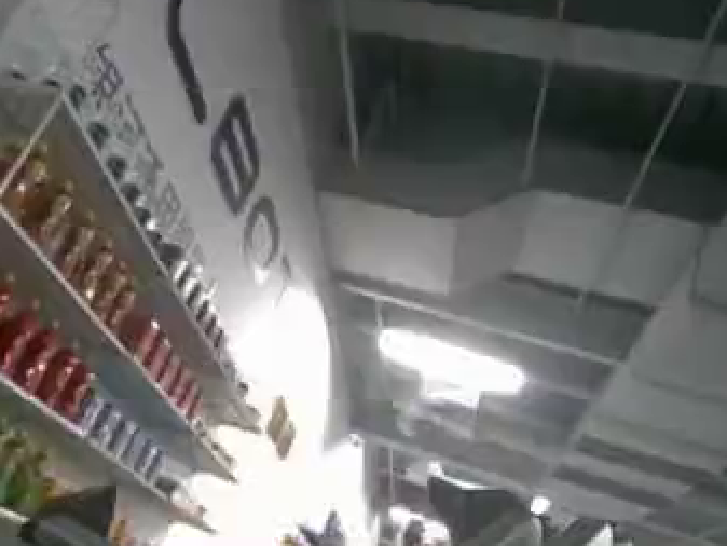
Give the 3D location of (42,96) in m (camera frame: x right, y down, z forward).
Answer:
(-0.801, -0.445, 1.713)

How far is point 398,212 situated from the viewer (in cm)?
490.6

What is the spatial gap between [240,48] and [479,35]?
1.361 metres

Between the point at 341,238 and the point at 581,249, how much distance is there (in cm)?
167.3

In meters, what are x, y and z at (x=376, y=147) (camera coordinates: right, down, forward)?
(0.068, -0.870, 5.186)

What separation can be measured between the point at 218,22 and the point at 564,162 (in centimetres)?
267.5

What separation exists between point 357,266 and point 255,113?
223.6 centimetres

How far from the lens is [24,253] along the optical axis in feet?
5.840

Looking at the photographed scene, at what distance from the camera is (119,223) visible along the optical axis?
2.201 metres

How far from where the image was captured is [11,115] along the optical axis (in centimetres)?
177.1

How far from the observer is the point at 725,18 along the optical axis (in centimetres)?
372.8

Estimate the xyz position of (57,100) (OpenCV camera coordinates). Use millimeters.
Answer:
(-755, -429, 1700)

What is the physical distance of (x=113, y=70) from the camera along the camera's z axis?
7.992ft

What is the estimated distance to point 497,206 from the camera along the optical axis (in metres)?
4.906

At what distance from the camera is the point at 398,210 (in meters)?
4.880

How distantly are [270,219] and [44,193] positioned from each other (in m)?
2.523

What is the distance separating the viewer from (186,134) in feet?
10.160
